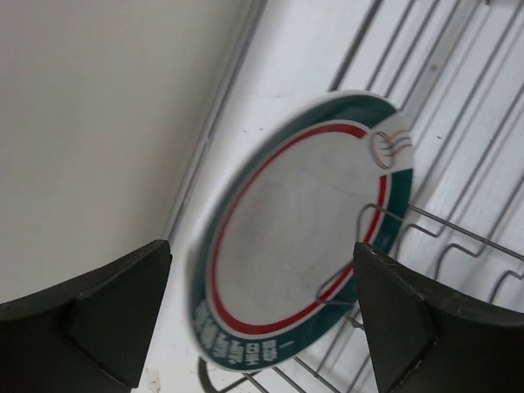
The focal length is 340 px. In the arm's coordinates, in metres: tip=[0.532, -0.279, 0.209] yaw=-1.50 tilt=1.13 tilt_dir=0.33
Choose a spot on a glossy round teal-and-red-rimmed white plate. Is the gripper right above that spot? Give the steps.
Glossy round teal-and-red-rimmed white plate: at (279, 235)
Where the gripper would land: (366, 262)
Error right in the image ~ -0.020 m
Error up in the image ~ 0.013 m
Image right, in the arm's axes = (cos(yaw), sin(yaw)) = (cos(-1.50), sin(-1.50)) = (0.071, -0.997)
Image up, in the arm's axes = (-sin(yaw), cos(yaw)) = (0.997, 0.071)
Move = error right * image right + error up * image up = -0.020 * (0.071, -0.997) + 0.013 * (0.997, 0.071) = (0.012, 0.021) m
Target = tip + move = (0.532, -0.279) + (0.012, 0.021) = (0.544, -0.258) m
Length of the move = sqrt(0.012**2 + 0.021**2) = 0.024 m
Lined up (within 0.02 m)? 0.024 >= 0.02, so no
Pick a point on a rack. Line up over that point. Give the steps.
Rack: at (466, 67)
Where the gripper would land: (366, 262)
Error right in the image ~ 0.097 m
Error up in the image ~ 0.167 m
Image right, in the arm's axes = (cos(yaw), sin(yaw)) = (cos(-1.50), sin(-1.50)) = (0.071, -0.997)
Image up, in the arm's axes = (-sin(yaw), cos(yaw)) = (0.997, 0.071)
Move = error right * image right + error up * image up = 0.097 * (0.071, -0.997) + 0.167 * (0.997, 0.071) = (0.173, -0.085) m
Target = tip + move = (0.532, -0.279) + (0.173, -0.085) = (0.705, -0.364) m
Length of the move = sqrt(0.173**2 + (-0.085)**2) = 0.193 m
Already lined up (within 0.02 m)? 0.193 >= 0.02, so no
